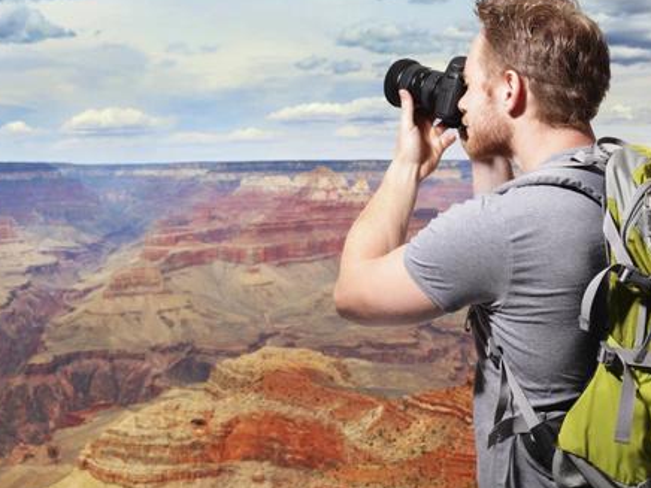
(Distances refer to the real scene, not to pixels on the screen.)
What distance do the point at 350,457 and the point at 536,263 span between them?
39.4m

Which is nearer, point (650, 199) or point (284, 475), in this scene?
point (650, 199)

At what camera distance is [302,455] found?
42585mm

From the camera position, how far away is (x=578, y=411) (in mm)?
2503

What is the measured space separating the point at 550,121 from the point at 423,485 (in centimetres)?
3095

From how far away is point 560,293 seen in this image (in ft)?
8.39

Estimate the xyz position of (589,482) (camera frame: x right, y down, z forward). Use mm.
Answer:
(757, 686, 2561)

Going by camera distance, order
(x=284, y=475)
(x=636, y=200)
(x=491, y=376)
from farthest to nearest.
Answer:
1. (x=284, y=475)
2. (x=491, y=376)
3. (x=636, y=200)

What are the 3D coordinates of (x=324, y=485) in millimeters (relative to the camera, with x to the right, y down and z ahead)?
(-24, 9131, 33803)

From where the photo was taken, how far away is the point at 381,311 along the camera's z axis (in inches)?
104

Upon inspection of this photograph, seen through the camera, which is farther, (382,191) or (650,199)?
(382,191)

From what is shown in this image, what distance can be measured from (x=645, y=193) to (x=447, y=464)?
3283 centimetres

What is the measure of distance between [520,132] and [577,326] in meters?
0.61

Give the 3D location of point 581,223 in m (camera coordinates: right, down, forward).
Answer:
(0.73, -0.06, 2.52)

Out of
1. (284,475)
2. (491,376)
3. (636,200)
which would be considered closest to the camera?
(636,200)

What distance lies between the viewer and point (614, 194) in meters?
2.43

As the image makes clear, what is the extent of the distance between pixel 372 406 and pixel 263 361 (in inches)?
860

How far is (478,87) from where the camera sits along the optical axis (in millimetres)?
2730

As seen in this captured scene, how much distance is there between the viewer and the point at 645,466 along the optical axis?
2.43 metres

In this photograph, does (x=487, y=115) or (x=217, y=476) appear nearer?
(x=487, y=115)

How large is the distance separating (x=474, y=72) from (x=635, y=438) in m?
1.17

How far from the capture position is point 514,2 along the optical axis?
2.64 meters

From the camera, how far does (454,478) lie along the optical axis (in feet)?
107
